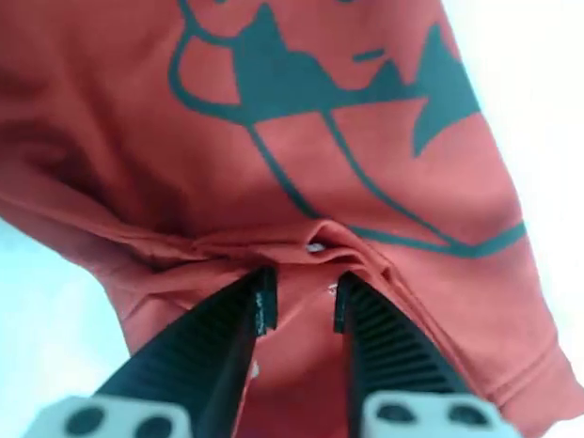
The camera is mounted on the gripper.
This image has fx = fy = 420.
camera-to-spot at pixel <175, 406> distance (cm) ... 7.9
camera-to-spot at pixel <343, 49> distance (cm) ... 11.4
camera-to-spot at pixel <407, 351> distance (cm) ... 9.6
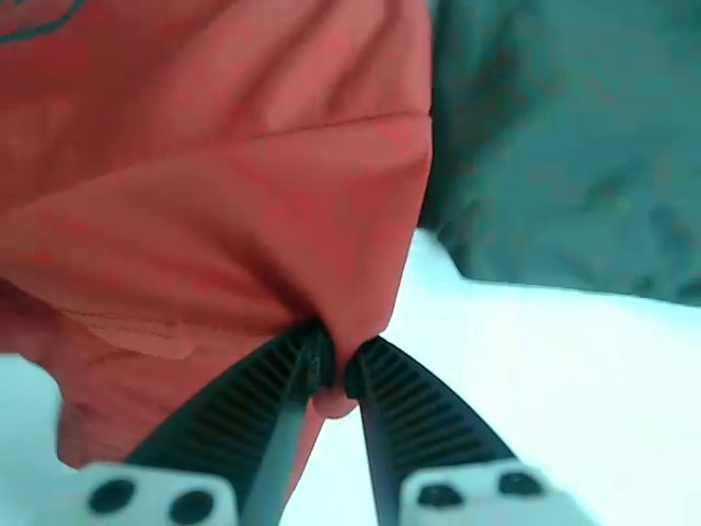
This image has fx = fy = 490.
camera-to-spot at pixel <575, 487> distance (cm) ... 24.1
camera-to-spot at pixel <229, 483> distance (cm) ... 7.8
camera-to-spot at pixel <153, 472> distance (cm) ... 7.5
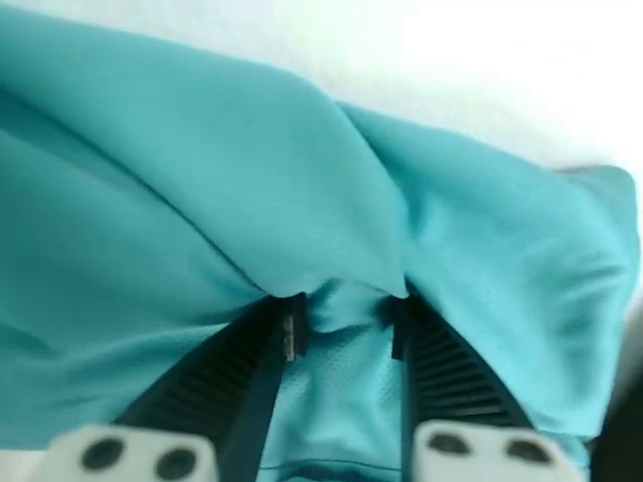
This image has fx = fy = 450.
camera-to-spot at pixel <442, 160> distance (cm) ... 10.2
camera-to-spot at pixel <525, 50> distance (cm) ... 10.5
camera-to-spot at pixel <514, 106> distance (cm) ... 11.0
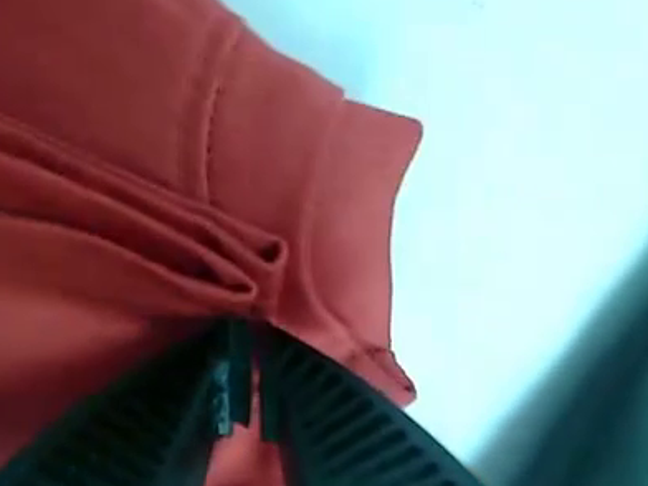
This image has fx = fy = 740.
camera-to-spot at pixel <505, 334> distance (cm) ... 14.5
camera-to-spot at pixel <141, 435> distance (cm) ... 10.0
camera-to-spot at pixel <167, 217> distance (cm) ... 11.9
